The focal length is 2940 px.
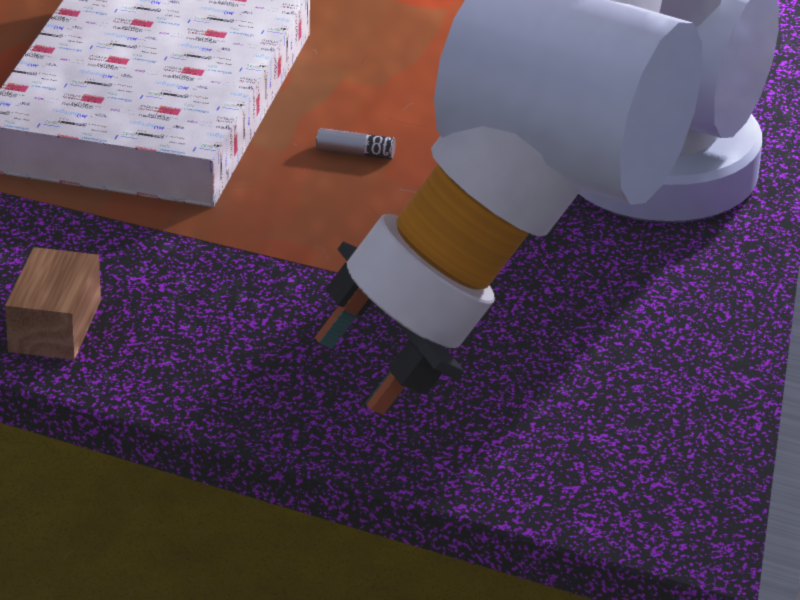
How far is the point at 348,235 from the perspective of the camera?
6.025 ft

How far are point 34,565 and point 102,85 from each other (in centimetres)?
113.6

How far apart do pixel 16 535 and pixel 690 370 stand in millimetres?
1399

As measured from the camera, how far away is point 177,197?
1864mm

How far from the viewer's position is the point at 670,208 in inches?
72.74

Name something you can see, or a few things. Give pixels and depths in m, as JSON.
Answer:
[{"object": "block", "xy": [53, 303], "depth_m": 1.711}]

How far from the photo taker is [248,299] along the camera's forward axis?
177.7 centimetres

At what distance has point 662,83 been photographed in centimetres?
148.7

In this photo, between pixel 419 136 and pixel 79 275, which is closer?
pixel 79 275

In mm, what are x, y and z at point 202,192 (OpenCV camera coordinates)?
(-125, -68, 1858)

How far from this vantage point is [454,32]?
4.910 ft

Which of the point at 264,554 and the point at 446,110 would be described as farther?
the point at 264,554

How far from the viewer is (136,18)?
1.98 metres

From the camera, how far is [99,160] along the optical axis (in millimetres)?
1863

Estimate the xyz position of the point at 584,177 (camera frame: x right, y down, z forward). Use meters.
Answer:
(0.093, -0.062, 1.489)

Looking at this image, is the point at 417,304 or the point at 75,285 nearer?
the point at 417,304

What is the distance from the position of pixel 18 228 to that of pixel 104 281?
0.266ft

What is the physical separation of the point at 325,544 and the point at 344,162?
3.743ft
